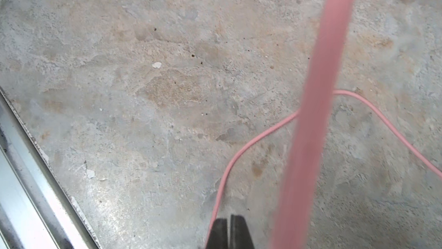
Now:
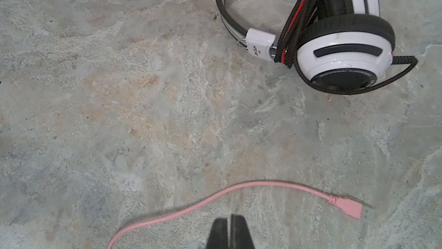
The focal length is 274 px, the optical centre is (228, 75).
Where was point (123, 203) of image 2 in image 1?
[341, 166]
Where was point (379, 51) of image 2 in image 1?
out of view
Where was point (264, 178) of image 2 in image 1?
out of view
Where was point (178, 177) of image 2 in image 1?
[410, 162]
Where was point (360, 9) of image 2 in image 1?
out of view
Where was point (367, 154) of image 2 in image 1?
out of view
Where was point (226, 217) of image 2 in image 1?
out of view
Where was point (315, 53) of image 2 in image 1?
out of view
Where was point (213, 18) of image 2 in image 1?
out of view
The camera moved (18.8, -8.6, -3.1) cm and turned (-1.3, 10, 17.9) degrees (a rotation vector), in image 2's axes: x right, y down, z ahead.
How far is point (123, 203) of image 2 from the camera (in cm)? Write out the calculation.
Same point in image 1: (341, 166)
Lens distortion: small, but non-square pixels can throw off triangulation
Depth by eye ≈ 29.5 cm
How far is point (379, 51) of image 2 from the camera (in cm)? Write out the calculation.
Same point in image 1: out of view, so can't triangulate
Depth by eye ≈ 26.7 cm
